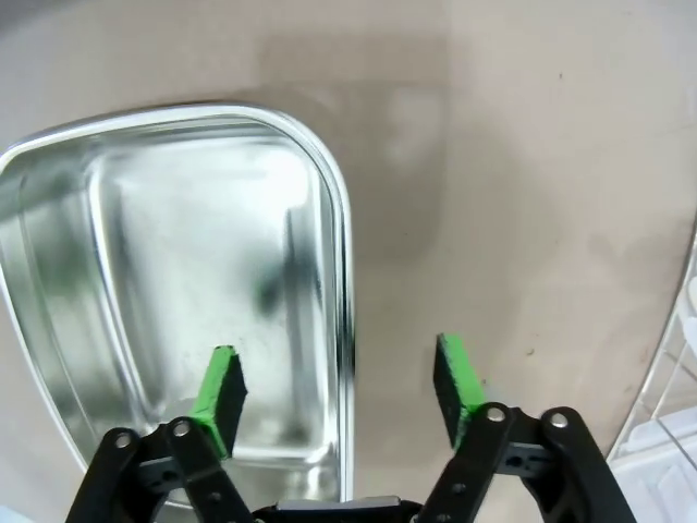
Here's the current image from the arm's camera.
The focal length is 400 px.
Query: Tell me the distance between pixel x=693, y=330 and pixel x=87, y=177. Use mm.
Result: Around 250 millimeters, point to point.
Query: Looking from the camera, how much further away is pixel x=323, y=486 than pixel x=420, y=278, in mm?
Result: About 33 millimeters.
Query: Work out how far pixel x=383, y=284 is from the camera's viewpoint. Use mm.
Result: It's about 161 millimeters away.
